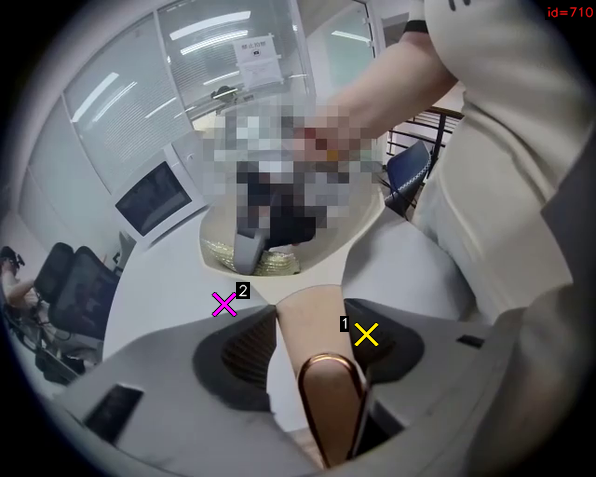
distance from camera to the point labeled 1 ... 8.0 centimeters.
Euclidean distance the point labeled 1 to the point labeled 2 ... 22.6 centimeters.
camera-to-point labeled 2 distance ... 20.6 centimeters.
